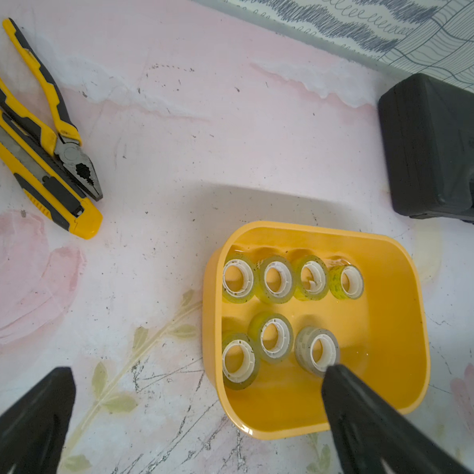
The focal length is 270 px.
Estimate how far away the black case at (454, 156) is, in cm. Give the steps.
Real span: about 19.1 cm
Edges: (443, 82), (465, 220)
Span in pixels = sqrt((465 - 443)^2 + (220 - 82)^2) = 140 px
Distance = focal length * real span / span in pixels = 270 * 19.1 / 140 = 36.8 cm
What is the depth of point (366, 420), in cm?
7.5
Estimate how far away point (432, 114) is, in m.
0.365
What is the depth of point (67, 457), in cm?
21.4
